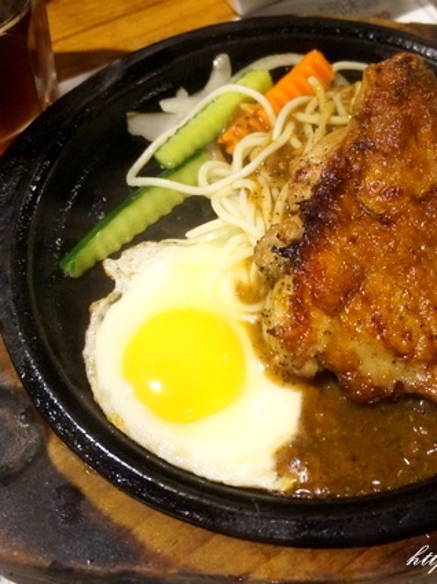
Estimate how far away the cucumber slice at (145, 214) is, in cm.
38.1
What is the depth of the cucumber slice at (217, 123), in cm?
40.1
